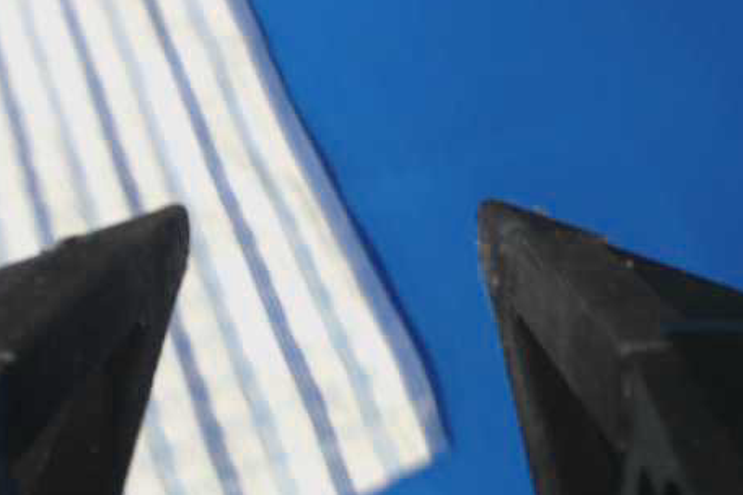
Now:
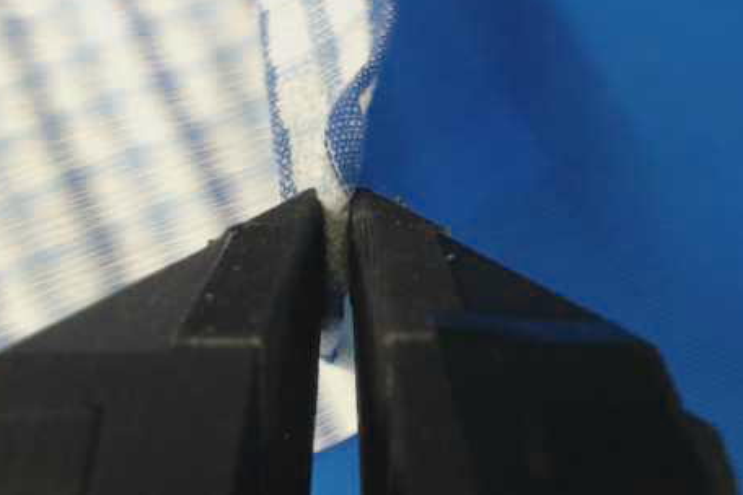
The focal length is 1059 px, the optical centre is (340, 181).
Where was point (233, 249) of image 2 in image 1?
on the gripper
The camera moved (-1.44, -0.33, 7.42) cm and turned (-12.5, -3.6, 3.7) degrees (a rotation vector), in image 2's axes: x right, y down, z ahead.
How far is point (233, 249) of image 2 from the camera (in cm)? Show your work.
In image 1: it moves with the camera, so can't triangulate
Estimated depth: about 11.8 cm
